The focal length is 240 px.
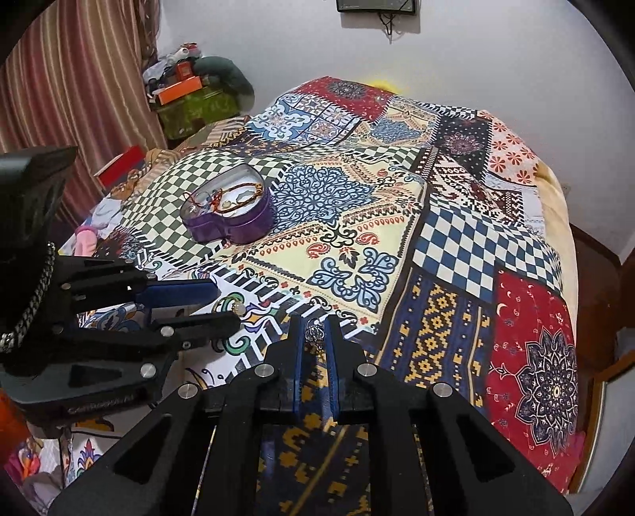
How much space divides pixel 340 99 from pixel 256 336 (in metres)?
0.607

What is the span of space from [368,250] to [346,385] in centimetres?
12.1

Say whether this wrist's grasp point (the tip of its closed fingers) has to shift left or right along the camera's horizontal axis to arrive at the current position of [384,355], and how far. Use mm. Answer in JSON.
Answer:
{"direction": "right", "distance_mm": 43}

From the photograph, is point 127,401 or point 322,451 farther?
point 322,451

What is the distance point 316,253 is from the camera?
179mm

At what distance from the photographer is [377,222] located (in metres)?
0.194

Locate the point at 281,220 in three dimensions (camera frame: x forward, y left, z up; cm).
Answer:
(25.0, 2.9, 4.3)

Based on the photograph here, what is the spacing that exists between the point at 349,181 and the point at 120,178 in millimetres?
1222

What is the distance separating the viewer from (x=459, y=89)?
32.76 inches

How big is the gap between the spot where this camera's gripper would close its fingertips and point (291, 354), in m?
0.040

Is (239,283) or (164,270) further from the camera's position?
(164,270)

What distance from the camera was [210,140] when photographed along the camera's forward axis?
94.0cm

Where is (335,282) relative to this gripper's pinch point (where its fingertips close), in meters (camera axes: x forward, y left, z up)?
(0.037, -0.017, 0.023)

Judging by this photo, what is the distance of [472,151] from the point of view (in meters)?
0.414

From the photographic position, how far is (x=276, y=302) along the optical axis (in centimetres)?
15.7

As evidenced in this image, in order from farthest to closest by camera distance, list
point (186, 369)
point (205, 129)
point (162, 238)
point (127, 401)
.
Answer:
point (205, 129), point (162, 238), point (186, 369), point (127, 401)

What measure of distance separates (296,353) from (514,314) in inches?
7.60

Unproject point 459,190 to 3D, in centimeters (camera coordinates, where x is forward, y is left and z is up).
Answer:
(28.2, -20.7, 9.9)

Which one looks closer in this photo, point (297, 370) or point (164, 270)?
point (297, 370)

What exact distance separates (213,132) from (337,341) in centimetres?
116.8

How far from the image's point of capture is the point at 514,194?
0.339 meters

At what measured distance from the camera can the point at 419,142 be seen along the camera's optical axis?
1.490 feet

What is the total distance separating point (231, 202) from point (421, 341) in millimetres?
214

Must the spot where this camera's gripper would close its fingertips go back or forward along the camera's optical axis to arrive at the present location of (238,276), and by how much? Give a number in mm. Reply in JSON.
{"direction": "forward", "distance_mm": 44}

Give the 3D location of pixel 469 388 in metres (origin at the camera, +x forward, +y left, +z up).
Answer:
(0.118, -0.103, -0.081)

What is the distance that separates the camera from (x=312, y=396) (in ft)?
0.379

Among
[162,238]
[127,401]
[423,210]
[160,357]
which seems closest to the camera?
[127,401]
